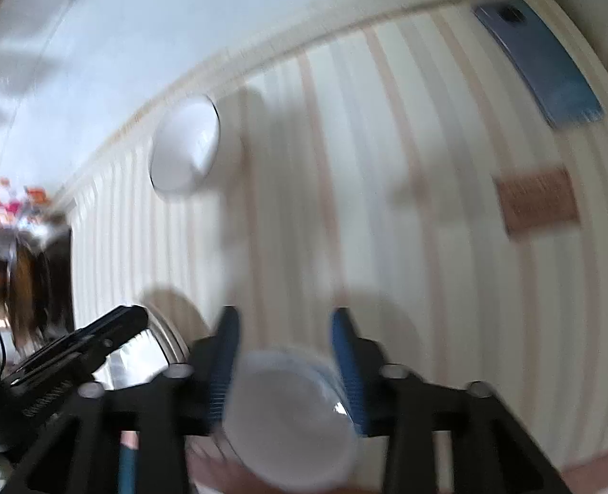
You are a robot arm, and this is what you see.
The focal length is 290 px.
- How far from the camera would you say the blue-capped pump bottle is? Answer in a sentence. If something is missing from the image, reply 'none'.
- none
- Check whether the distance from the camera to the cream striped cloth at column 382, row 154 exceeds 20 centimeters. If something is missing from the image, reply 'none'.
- Yes.
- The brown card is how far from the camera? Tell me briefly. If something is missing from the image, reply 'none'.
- About 17.5 centimeters.
